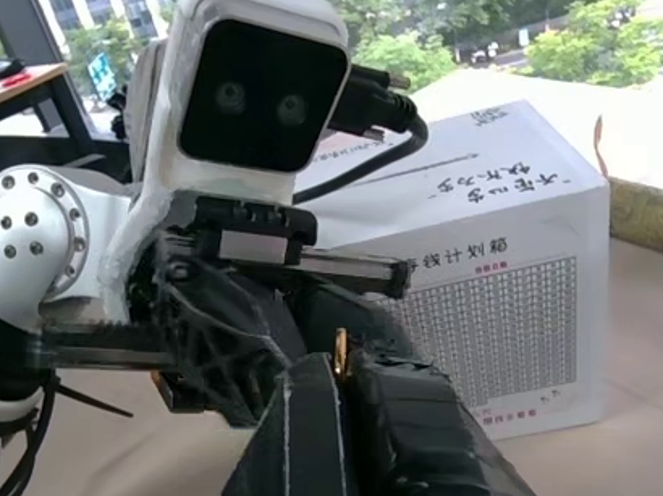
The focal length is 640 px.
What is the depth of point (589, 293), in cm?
34.8
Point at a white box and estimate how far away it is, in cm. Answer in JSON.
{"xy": [495, 212], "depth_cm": 33.4}
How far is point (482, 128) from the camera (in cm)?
39.5
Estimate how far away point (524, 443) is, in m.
0.374
